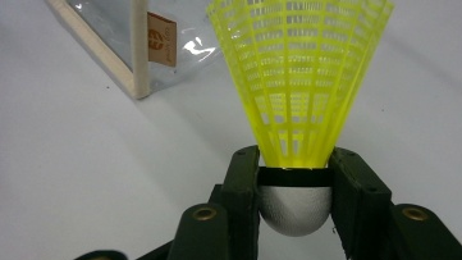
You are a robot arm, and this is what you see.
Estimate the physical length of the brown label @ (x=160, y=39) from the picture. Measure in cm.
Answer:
It's 2.9 cm long.
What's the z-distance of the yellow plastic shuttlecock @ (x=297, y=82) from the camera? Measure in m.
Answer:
The yellow plastic shuttlecock @ (x=297, y=82) sits about 0.082 m away.
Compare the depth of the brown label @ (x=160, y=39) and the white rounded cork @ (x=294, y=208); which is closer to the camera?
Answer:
The nearer one is the white rounded cork.
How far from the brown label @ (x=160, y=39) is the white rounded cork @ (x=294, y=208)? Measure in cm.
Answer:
About 14.2 cm.
